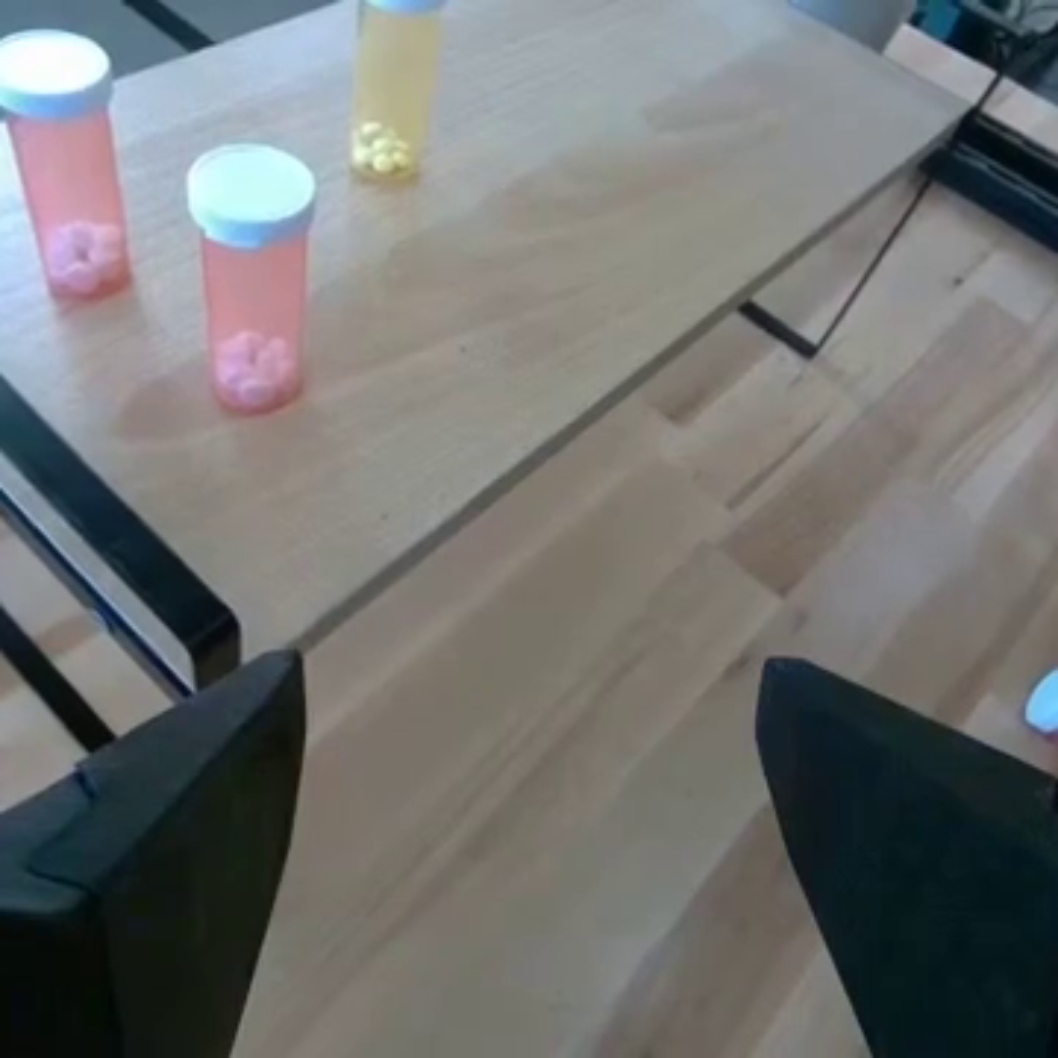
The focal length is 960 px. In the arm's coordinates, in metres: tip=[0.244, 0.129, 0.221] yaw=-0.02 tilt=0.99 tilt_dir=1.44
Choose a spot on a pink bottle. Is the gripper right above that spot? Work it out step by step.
Pink bottle: pixel (254, 180)
Going straight down, the gripper lands at: (380, 1039)
Error right in the image ≈ -0.052 m
Error up in the image ≈ 0.127 m
Image right, in the arm's axes = (cos(yaw), sin(yaw)) = (cos(-0.02), sin(-0.02)) = (1.000, -0.020)
Image up, in the arm's axes = (-sin(yaw), cos(yaw)) = (0.020, 1.000)
Move = error right * image right + error up * image up = -0.052 * (1.000, -0.020) + 0.127 * (0.020, 1.000) = (-0.049, 0.128) m
Goal = tip + move = (0.244, 0.129) + (-0.049, 0.128) = (0.195, 0.257) m
Distance to move = sqrt((-0.049)^2 + 0.128^2) = 0.137 m
Lined up (within 0.02 m)? 0.137 >= 0.02, so no
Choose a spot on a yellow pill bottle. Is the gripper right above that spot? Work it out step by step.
Yellow pill bottle: pixel (395, 48)
Going straight down, the gripper lands at: (380, 1039)
Error right in the image ≈ -0.025 m
Error up in the image ≈ 0.226 m
Image right, in the arm's axes = (cos(yaw), sin(yaw)) = (cos(-0.02), sin(-0.02)) = (1.000, -0.020)
Image up, in the arm's axes = (-sin(yaw), cos(yaw)) = (0.020, 1.000)
Move = error right * image right + error up * image up = -0.025 * (1.000, -0.020) + 0.226 * (0.020, 1.000) = (-0.020, 0.227) m
Goal = tip + move = (0.244, 0.129) + (-0.020, 0.227) = (0.224, 0.356) m
Distance to move = sqrt((-0.020)^2 + 0.227^2) = 0.228 m
Lined up (within 0.02 m)? 0.228 >= 0.02, so no
